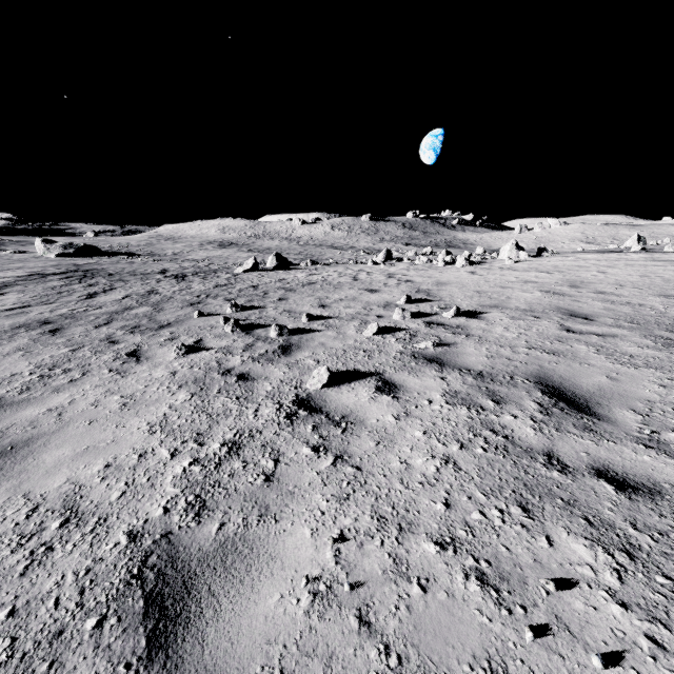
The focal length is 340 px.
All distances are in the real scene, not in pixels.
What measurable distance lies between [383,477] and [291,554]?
907 millimetres

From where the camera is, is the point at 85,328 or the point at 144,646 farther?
the point at 85,328

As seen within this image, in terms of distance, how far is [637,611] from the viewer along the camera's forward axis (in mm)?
1642

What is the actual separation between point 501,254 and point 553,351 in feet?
56.9

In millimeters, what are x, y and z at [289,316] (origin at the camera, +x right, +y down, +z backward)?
(-1232, -528, -8664)

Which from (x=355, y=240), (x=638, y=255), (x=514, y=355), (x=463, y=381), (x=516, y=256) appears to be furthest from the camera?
(x=355, y=240)

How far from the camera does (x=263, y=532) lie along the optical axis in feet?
7.18

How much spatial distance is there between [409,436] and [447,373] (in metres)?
1.64

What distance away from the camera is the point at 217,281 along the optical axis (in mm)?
18859

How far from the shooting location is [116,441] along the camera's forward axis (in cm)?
332

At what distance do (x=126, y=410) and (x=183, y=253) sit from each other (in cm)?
5328

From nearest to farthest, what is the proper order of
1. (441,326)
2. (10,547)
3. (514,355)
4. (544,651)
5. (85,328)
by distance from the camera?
(544,651) < (10,547) < (514,355) < (441,326) < (85,328)

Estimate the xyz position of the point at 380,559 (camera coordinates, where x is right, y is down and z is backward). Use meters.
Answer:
(0.25, 1.30, -1.96)

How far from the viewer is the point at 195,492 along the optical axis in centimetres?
258

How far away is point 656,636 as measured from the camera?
1538 millimetres

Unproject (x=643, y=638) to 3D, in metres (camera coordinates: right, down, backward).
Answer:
(1.40, 1.37, -1.53)

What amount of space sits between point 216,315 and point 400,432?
24.3ft

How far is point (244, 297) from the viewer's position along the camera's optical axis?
12500mm

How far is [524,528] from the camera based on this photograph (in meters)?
2.12

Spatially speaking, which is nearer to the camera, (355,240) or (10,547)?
(10,547)

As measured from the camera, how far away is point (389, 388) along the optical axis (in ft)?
13.7

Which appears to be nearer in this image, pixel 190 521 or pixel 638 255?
pixel 190 521

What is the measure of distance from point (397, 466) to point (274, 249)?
59.3 m
